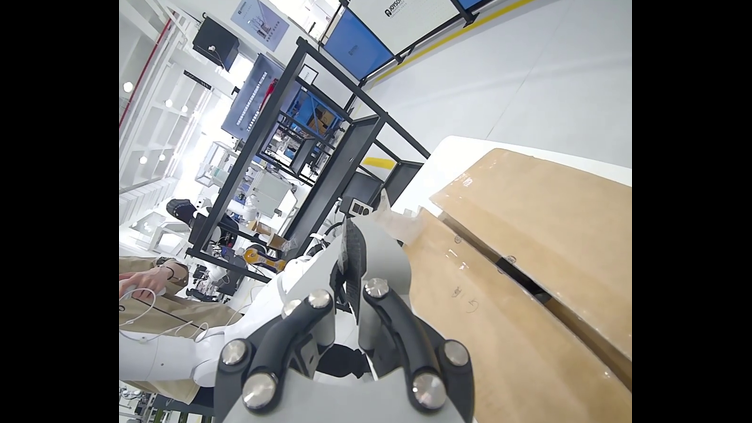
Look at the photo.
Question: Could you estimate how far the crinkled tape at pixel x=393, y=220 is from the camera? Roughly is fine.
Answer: ~36 cm

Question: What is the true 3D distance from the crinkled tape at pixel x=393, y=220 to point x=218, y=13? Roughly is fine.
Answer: ~378 cm

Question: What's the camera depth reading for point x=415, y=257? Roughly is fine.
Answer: ~36 cm

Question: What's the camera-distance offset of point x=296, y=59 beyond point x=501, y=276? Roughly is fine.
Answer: ~41 cm

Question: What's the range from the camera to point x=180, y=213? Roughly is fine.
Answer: ~126 cm

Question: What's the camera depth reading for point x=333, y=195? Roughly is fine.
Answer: ~81 cm

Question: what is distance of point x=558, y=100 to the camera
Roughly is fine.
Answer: ~106 cm

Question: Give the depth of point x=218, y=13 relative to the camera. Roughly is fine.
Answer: ~252 cm

